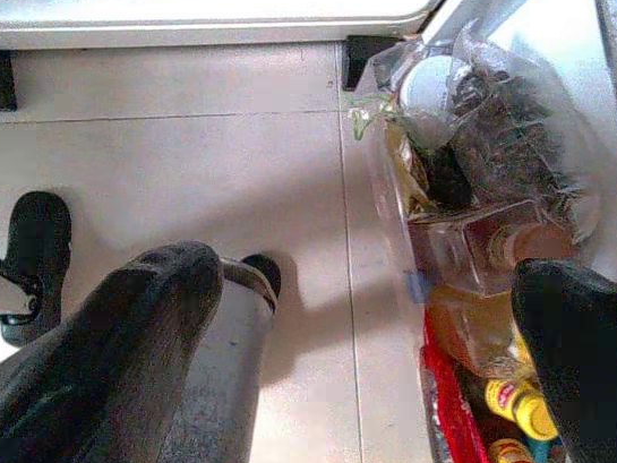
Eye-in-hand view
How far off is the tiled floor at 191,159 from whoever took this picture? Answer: 62.2 centimetres.
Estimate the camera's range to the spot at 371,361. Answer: 64.7 centimetres.
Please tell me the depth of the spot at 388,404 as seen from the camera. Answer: 64.8 centimetres.
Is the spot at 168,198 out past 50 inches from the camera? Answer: No.
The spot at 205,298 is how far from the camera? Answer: 9.9 centimetres.
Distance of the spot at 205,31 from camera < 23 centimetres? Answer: No.
